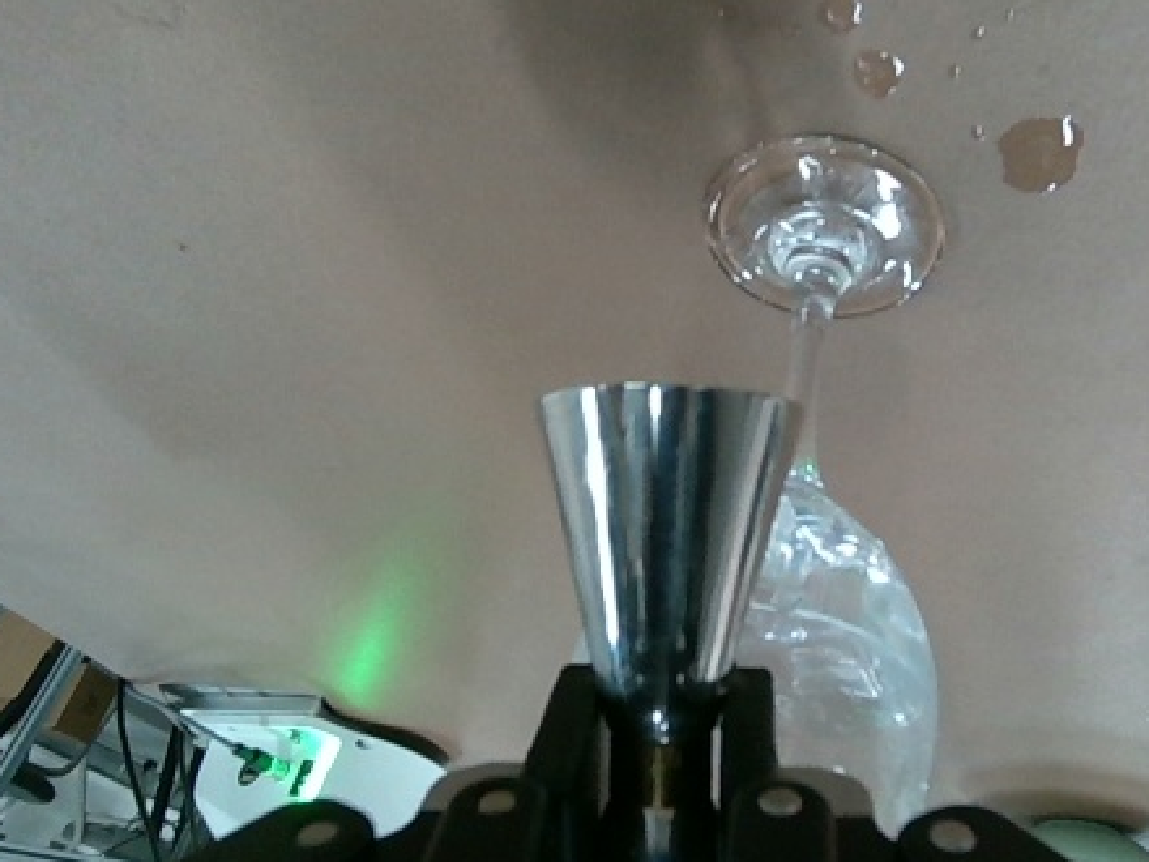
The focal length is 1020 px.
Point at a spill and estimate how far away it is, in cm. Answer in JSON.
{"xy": [1040, 147], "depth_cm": 25.9}
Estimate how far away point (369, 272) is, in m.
0.347
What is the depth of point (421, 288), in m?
0.349
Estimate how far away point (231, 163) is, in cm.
31.4
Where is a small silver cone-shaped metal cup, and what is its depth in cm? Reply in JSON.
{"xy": [669, 468], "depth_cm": 13.7}
